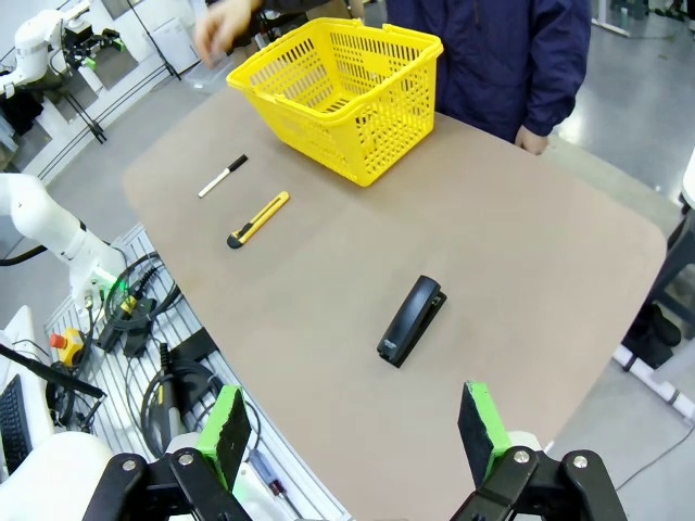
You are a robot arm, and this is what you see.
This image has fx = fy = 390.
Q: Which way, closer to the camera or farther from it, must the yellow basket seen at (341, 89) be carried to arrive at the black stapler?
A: closer
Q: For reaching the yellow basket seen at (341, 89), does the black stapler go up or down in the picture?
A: up
